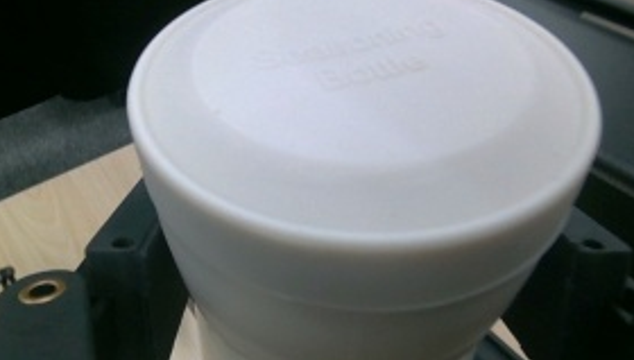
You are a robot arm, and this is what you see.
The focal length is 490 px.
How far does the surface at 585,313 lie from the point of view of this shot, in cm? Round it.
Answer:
8 cm
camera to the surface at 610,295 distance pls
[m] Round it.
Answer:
0.08 m
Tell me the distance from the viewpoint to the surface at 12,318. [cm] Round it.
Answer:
6 cm
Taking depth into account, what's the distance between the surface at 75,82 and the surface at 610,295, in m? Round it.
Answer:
1.57 m
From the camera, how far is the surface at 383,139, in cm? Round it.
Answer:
6 cm
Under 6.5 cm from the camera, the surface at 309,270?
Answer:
yes
